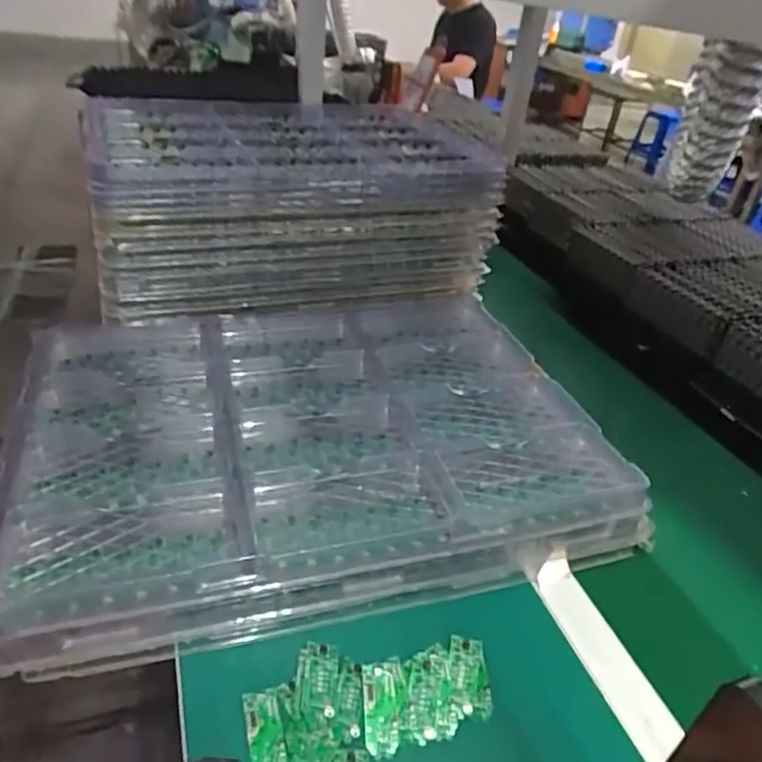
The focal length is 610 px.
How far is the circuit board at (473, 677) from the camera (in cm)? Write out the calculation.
Endpoints: (467, 638), (474, 719)
True size: about 6.1 cm
Apparent size = sqrt((474 - 467)^2 + (719 - 638)^2) = 81 px
Distance from the camera = focal length * true size / apparent size = 610 * 6.1 / 81 = 45.9 cm
